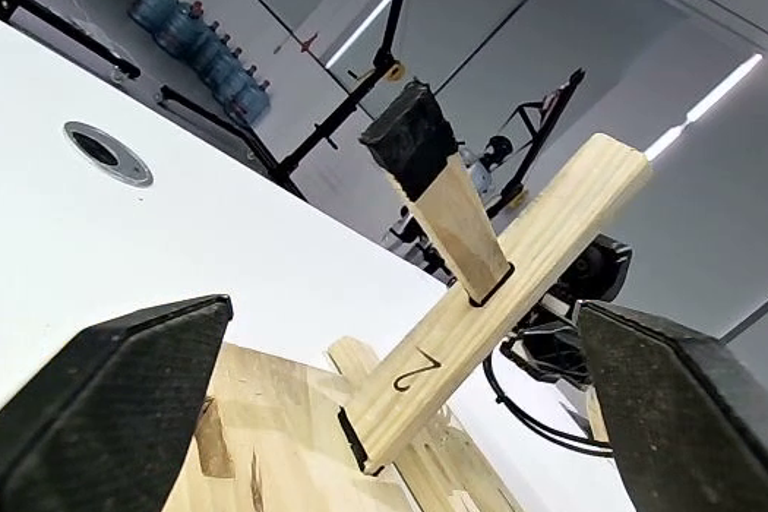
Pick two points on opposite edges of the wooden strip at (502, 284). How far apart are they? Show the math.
Actual size: about 23.0 cm
Opposite edges: (358, 442), (627, 147)
Apparent size = sqrt((627 - 358)^2 + (442 - 147)^2) = 399 px
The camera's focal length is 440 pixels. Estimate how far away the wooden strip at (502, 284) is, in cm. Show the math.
Depth = focal length * actual size / apparent size = 440 * 23.0 / 399 = 25.4 cm
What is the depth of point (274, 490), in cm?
18.0
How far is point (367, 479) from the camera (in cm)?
24.4
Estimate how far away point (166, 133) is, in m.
0.421
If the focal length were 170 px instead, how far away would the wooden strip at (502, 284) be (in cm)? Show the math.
Depth = focal length * actual size / apparent size = 170 * 23.0 / 399 = 9.8 cm
